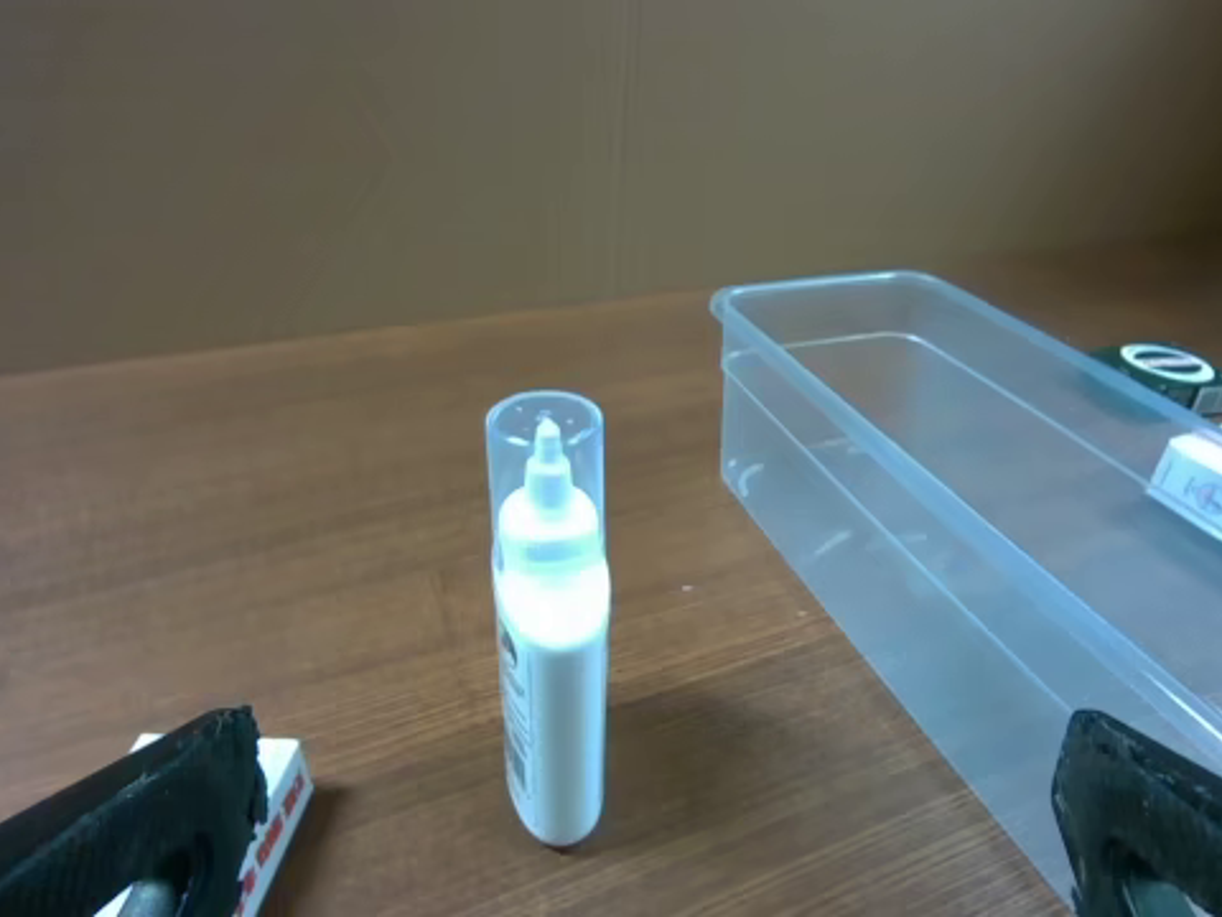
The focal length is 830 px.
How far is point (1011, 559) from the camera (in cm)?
23.5
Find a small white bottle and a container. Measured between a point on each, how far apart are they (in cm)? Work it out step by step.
Small white bottle: pixel (546, 429), depth: about 20.3 cm
Container: pixel (986, 431), depth: about 41.2 cm
Difference across the image: about 19.0 cm
Depth difference = 41.2 - 20.3 = 20.9 cm
Distance = sqrt(difference across the image^2 + depth difference^2) = sqrt(19.0^2 + 20.9^2) = 28.2 cm
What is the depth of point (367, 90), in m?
0.504
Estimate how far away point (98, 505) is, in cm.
39.7
